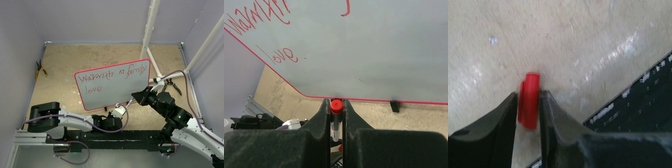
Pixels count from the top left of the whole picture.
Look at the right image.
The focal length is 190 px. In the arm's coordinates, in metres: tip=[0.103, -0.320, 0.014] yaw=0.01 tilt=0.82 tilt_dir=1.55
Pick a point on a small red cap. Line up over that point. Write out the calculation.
Small red cap: pixel (529, 87)
Spot straight below the gripper: (530, 93)
Offset right in the image ≈ -0.001 m
Offset up in the image ≈ 0.005 m
Image right, in the arm's axes = (cos(yaw), sin(yaw)) = (cos(0.01), sin(0.01)) = (1.000, 0.010)
Image up, in the arm's axes = (-sin(yaw), cos(yaw)) = (-0.010, 1.000)
Move = offset right · image right + offset up · image up = -0.001 · (1.000, 0.010) + 0.005 · (-0.010, 1.000) = (-0.001, 0.005) m
New position = tip + move = (0.103, -0.320) + (-0.001, 0.005) = (0.102, -0.315) m
Distance to move = √((-0.001)² + 0.005²) = 0.005 m
Lined up before the move (within 0.02 m)? 0.005 < 0.02, so yes
